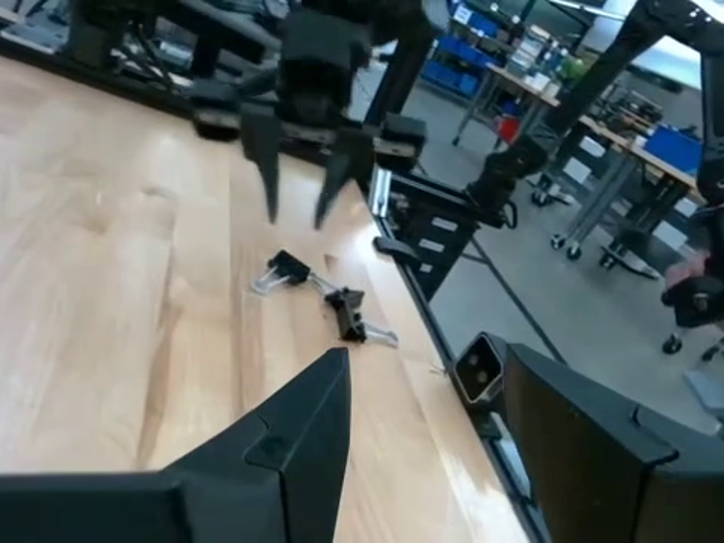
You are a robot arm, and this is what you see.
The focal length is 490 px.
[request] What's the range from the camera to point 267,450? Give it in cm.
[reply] I'd say 6.3 cm.
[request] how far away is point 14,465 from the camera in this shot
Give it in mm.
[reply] Estimated at 214 mm.
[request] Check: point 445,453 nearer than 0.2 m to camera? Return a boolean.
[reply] false
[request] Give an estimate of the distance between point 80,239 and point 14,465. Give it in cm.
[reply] Somewhere around 18.6 cm.
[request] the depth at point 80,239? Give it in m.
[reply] 0.356 m or so.
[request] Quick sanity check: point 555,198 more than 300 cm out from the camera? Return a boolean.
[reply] true
